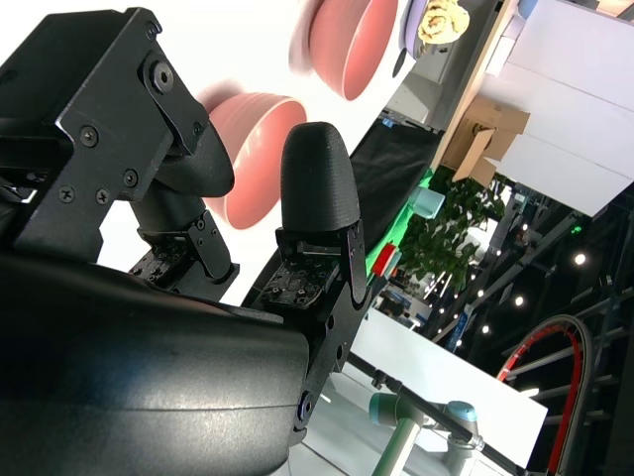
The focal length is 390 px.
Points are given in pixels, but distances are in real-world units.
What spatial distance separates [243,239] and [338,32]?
0.263 m

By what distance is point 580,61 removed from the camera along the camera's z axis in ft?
5.793

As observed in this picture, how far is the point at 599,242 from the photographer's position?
432.5 cm

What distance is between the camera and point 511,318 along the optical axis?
5.019m

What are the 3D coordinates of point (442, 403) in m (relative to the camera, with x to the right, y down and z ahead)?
(0.638, 0.846, 2.022)

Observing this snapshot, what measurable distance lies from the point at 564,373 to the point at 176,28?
17.001 feet

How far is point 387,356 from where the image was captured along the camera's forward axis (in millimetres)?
2146

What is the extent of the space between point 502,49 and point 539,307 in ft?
12.706

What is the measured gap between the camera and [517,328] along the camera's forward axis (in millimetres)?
5005

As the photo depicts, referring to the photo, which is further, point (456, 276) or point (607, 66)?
point (456, 276)

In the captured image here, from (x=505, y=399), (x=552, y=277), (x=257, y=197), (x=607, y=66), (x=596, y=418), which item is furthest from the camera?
(x=552, y=277)

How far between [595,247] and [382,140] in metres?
4.379

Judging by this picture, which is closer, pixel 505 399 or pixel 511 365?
pixel 505 399

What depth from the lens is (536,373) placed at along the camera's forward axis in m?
4.666

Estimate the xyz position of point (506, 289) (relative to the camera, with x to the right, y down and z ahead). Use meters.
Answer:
(2.413, 0.627, 5.019)

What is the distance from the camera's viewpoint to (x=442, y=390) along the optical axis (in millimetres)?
2048

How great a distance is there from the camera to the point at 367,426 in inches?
71.20

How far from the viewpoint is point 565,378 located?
4.264 metres

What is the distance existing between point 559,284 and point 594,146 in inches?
123.05

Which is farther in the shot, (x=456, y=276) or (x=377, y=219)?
(x=456, y=276)

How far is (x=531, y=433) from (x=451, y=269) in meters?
2.086

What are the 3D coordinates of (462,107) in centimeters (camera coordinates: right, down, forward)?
(70.0, -65.4, 191.3)

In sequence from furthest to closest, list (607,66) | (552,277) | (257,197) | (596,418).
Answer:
(552,277), (596,418), (607,66), (257,197)
